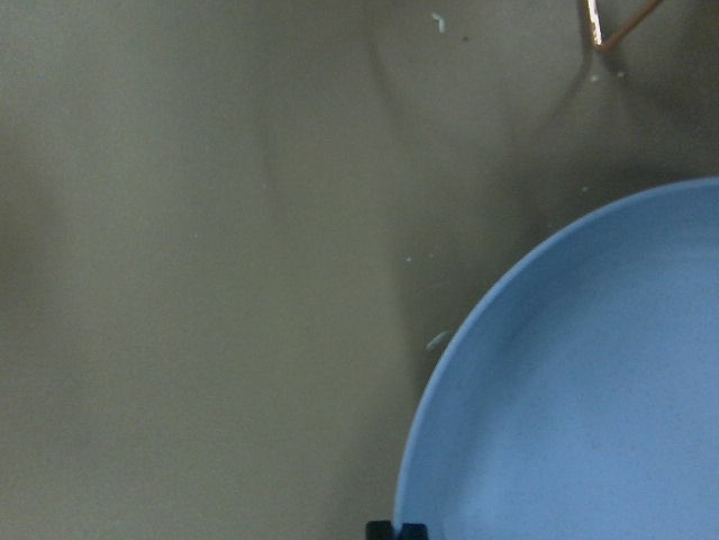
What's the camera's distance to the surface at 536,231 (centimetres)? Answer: about 18.6 cm
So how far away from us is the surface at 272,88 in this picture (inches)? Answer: about 7.5 in
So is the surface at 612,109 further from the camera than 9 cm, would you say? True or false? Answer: true
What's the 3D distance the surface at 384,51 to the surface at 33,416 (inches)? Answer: about 7.1 in
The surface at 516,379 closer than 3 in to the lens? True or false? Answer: false
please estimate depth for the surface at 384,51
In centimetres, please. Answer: about 19.1 cm
